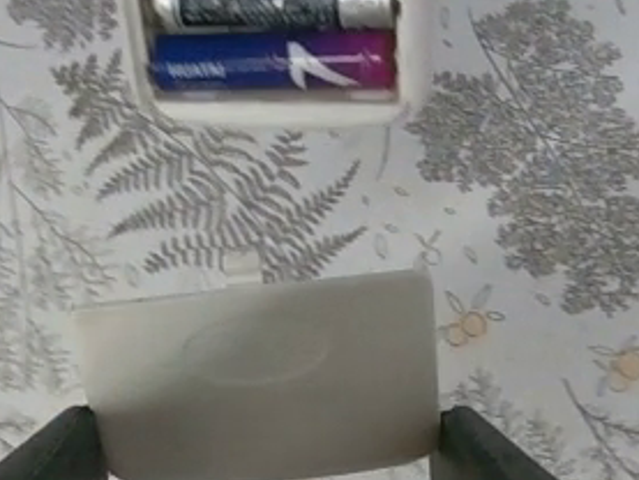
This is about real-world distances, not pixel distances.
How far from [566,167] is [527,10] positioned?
0.067m

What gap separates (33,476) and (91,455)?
22mm

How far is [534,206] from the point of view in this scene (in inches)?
15.72

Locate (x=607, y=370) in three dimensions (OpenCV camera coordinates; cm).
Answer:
(10.9, 5.0, 38.3)

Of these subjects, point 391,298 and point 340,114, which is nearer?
point 391,298

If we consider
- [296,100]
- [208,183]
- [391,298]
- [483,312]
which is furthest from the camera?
[208,183]

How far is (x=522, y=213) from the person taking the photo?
39.9cm

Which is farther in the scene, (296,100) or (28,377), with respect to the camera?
(28,377)

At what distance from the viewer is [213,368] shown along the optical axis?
0.132 m

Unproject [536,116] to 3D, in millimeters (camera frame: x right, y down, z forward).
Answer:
(86, -49, 406)

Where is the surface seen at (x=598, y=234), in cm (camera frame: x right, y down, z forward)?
(10.8, -0.2, 39.3)

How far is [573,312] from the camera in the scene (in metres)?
0.389

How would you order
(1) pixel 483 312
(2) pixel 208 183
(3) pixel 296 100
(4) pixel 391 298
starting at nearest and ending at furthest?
(4) pixel 391 298, (3) pixel 296 100, (1) pixel 483 312, (2) pixel 208 183

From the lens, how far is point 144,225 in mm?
424

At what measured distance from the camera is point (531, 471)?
11.1 centimetres

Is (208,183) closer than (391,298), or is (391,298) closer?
(391,298)

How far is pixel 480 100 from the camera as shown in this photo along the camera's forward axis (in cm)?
41.1

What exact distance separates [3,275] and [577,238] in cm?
24.1

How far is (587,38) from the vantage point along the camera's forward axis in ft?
1.342

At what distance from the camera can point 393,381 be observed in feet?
0.434

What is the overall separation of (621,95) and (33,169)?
24.8 cm

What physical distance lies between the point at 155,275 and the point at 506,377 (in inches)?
5.89

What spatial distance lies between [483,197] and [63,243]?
0.585ft
